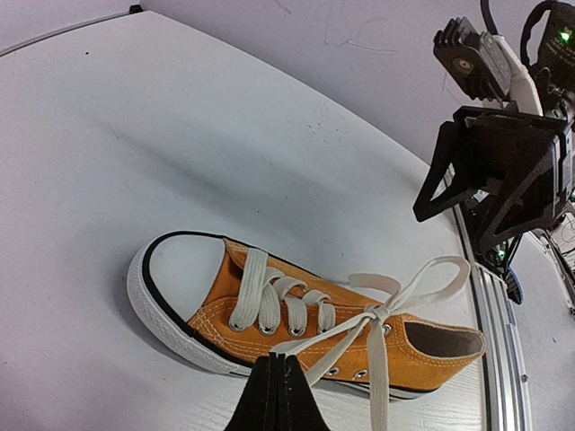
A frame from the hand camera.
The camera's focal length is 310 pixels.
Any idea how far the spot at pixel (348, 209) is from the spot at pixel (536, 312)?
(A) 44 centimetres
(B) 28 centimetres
A
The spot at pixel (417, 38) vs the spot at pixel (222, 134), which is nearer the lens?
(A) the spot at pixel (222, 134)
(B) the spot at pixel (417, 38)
A
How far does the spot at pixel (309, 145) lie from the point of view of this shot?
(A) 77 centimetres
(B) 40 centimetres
B
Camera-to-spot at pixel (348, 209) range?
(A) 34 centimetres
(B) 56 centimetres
A
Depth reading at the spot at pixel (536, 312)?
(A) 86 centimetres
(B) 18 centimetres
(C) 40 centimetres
C
